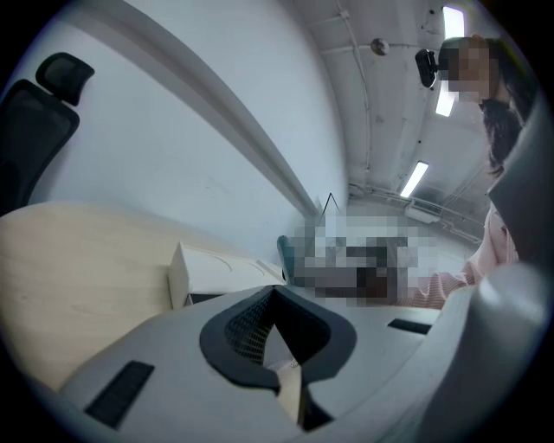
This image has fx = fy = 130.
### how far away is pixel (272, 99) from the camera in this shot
70.0 cm

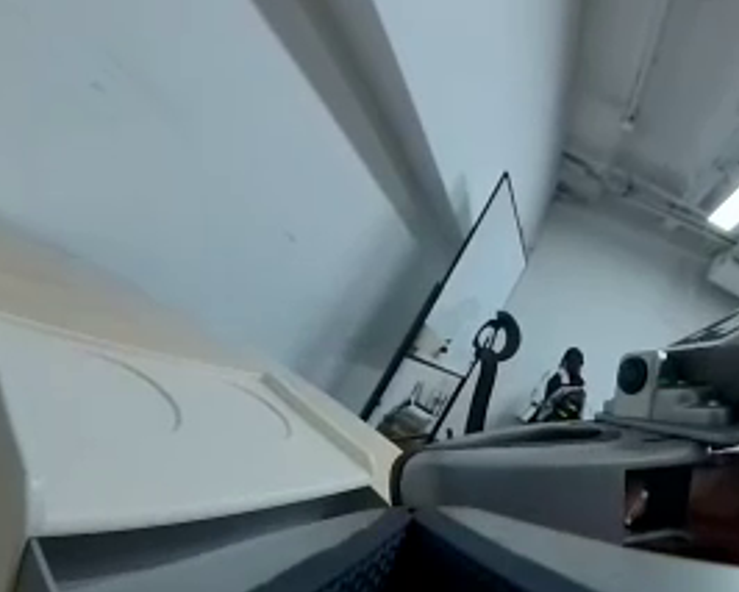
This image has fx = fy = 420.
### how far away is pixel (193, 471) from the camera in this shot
18.3 cm

